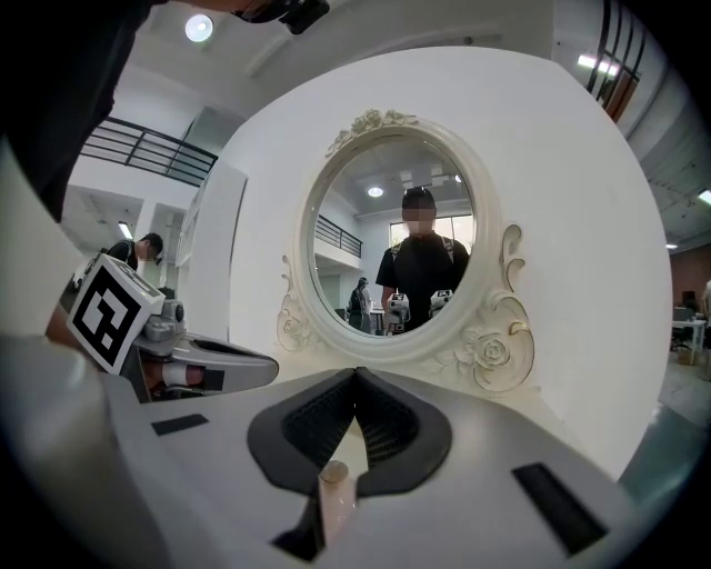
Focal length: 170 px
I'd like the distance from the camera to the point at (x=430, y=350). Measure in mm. It's about 286mm away.
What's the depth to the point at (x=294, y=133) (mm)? Estimated at 666mm.
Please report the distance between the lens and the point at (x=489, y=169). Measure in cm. It's 24.4cm away.
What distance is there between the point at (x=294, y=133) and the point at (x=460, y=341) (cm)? Looks like 110.2cm.
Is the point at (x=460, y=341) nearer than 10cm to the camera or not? No
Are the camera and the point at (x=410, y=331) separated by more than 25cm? Yes
